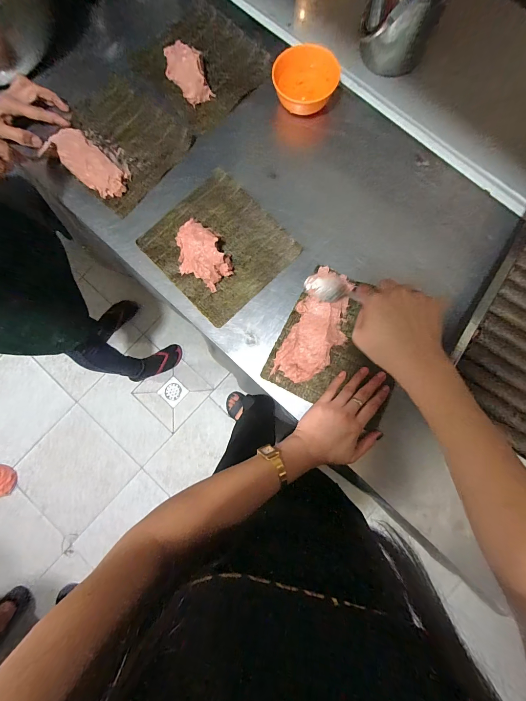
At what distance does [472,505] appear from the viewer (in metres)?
0.28

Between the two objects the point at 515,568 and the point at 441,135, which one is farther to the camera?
the point at 441,135

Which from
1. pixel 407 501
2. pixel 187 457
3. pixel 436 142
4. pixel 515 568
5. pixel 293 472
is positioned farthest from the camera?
pixel 187 457

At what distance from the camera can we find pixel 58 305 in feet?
2.54

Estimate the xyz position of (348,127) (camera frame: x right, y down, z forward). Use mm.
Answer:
(149, -389, 522)

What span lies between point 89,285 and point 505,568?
1362 millimetres

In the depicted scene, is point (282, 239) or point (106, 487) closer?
point (282, 239)

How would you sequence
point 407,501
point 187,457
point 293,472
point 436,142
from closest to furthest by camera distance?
1. point 293,472
2. point 407,501
3. point 436,142
4. point 187,457

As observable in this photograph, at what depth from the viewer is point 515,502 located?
25.3 centimetres

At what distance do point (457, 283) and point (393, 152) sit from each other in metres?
0.25

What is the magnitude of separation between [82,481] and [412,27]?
1.63 metres

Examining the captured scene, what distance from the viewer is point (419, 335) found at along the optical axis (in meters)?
0.29

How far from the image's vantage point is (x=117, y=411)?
1266 mm

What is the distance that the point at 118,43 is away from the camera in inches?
22.25

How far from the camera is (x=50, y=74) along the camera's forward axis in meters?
0.54

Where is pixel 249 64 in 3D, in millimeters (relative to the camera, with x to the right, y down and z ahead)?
(-25, -504, 529)

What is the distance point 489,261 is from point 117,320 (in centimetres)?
128.3

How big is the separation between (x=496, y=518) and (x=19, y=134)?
31.94 inches

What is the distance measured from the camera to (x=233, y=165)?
1.677ft

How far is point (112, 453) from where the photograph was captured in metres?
1.25

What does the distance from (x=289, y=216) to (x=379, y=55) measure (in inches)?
13.07

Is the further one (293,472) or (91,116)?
(91,116)

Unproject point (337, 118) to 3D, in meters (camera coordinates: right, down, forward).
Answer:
(0.130, -0.405, 0.523)
